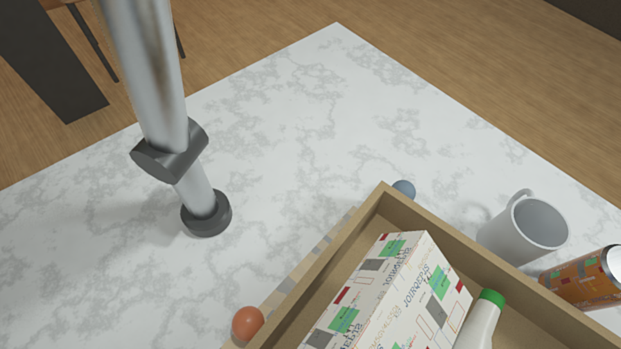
Let me know the depth of the mug at (531,224). Roughly is fine.
~47cm
Let me know the depth of the ball at (247,323). Roughly is fine.
~39cm
Let me know the depth of pixel (536,242). Roughly is fine.
~47cm
Let me know the depth of pixel (208,142). Roughly is fine.
~37cm
